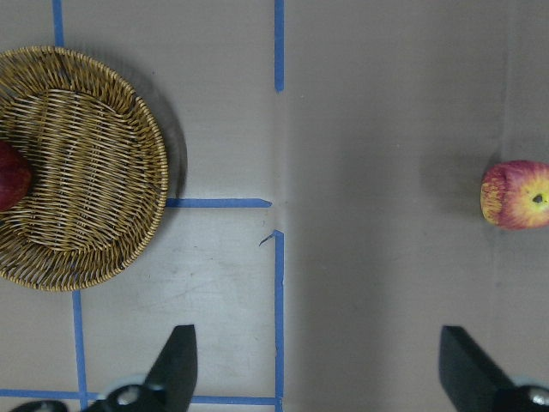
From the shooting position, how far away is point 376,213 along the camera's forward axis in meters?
0.441

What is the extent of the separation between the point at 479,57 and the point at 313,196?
222 mm

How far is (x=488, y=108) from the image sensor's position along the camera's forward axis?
0.417 m

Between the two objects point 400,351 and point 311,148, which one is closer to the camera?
point 311,148

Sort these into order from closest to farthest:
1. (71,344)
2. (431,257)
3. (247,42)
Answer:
(247,42) < (431,257) < (71,344)

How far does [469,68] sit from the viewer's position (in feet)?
1.344

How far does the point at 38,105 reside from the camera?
1.404ft

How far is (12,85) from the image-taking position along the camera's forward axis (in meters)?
0.419

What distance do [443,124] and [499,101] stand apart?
0.060m

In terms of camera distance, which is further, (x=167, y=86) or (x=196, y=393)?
(x=196, y=393)

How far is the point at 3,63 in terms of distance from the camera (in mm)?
406

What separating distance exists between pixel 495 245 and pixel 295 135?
9.96 inches

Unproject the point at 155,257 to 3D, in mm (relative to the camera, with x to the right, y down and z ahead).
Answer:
(-144, 58, 457)

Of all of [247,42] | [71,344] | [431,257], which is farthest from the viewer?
[71,344]

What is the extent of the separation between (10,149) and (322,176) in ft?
1.048

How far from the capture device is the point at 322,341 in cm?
47.1

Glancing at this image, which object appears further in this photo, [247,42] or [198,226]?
[198,226]

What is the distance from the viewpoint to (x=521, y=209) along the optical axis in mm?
377

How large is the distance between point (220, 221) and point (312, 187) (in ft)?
0.360

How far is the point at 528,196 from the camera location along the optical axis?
0.371m

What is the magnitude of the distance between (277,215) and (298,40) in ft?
0.603

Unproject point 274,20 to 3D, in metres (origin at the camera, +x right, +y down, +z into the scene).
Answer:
(-0.007, -0.189, 0.408)

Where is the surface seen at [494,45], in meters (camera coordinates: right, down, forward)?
(0.215, -0.163, 0.405)
